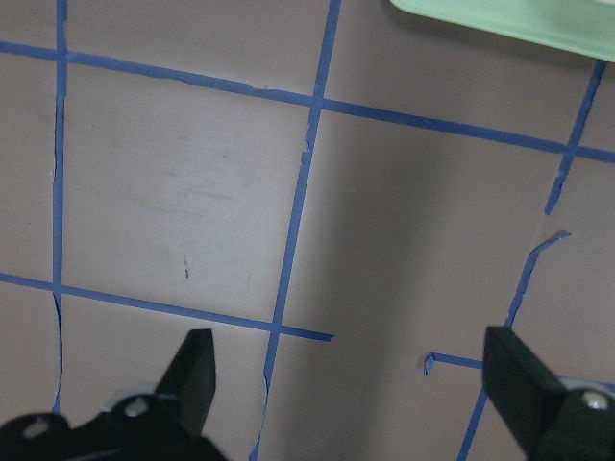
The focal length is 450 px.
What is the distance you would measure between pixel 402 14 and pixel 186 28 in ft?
0.618

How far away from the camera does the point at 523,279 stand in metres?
0.453

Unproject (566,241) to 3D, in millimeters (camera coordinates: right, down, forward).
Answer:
(246, 12, 439)

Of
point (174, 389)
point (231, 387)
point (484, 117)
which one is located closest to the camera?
point (174, 389)

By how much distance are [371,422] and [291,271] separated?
0.666ft

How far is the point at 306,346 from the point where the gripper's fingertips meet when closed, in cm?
33.9

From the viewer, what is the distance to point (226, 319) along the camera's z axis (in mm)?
480

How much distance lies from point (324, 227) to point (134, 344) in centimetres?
25.0

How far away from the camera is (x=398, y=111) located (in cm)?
41.1

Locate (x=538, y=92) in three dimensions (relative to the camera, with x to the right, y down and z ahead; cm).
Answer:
(19.9, -12.2, 40.0)

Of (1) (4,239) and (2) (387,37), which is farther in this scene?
(1) (4,239)

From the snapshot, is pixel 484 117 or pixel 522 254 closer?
pixel 484 117

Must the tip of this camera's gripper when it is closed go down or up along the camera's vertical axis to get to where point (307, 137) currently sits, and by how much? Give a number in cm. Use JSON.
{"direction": "up", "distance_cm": 12.4}

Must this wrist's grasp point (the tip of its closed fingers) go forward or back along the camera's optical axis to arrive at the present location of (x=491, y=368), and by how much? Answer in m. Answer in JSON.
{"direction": "back", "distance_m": 0.022}

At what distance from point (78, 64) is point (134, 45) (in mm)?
56

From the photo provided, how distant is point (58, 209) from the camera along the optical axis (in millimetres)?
452

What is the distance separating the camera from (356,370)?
1.612 feet

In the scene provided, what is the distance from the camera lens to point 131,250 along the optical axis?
461 mm

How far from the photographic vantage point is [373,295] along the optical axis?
0.465 meters

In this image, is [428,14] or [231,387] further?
[231,387]

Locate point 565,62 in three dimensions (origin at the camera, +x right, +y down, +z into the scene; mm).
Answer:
(219, -146, 392)

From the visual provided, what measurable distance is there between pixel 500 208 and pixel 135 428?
40.7 cm

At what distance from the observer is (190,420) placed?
11.5 cm

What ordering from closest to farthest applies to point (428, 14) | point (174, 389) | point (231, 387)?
point (174, 389), point (428, 14), point (231, 387)

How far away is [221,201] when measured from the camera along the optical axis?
441 millimetres

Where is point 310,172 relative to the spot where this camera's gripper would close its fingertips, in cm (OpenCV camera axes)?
(-1.6, -9.3, 27.0)

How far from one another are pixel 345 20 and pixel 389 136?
0.108 m
